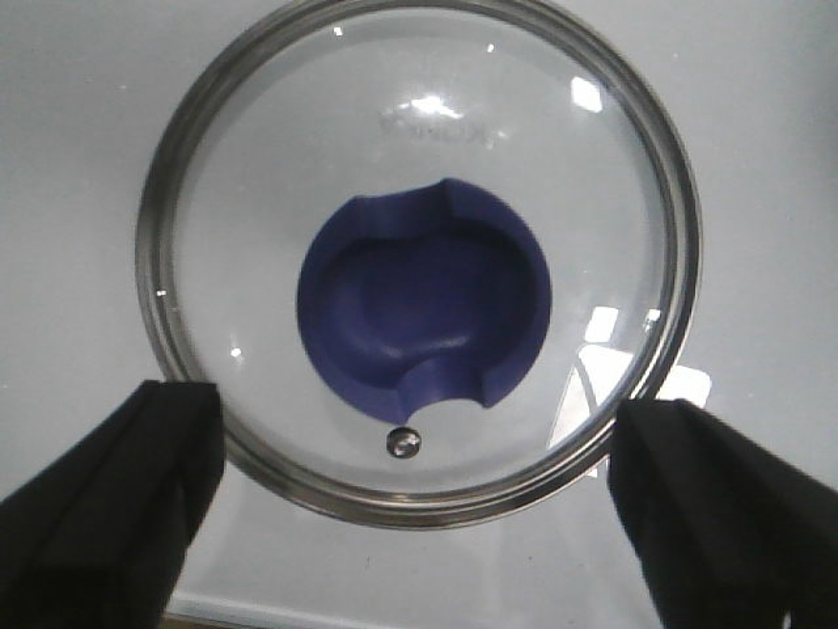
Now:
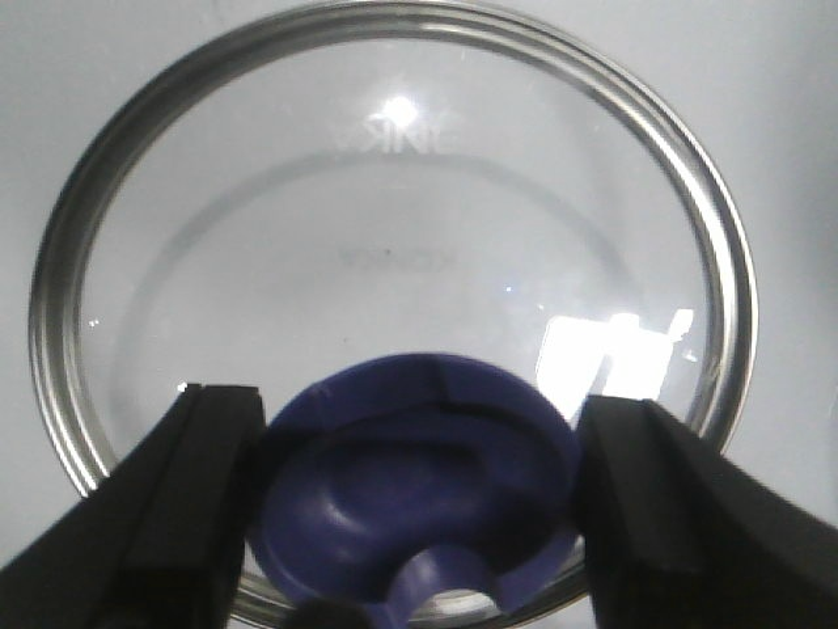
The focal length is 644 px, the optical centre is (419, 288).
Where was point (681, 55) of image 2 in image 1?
out of view
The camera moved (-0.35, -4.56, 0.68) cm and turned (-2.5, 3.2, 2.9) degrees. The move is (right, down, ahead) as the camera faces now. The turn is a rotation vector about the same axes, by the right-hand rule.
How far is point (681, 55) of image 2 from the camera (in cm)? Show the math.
Match in image 1: out of view, so can't triangulate
Depth by eye: about 17.9 cm
